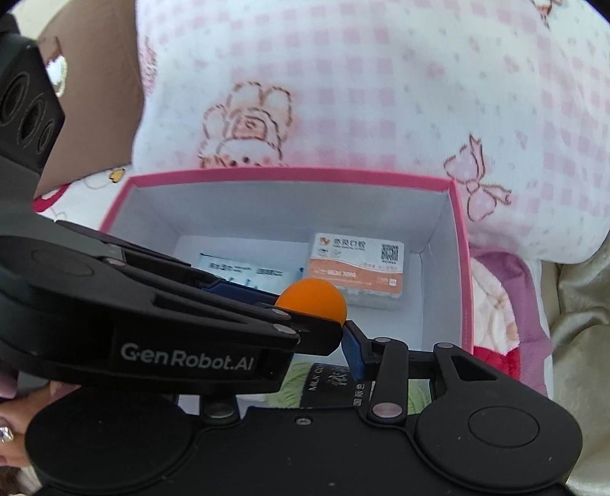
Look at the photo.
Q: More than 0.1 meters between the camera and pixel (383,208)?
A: yes
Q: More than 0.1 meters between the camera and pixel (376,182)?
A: yes
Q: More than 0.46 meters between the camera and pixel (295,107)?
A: no
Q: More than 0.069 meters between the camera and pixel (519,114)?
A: yes
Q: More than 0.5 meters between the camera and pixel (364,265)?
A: no
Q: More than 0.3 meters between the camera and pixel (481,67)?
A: no
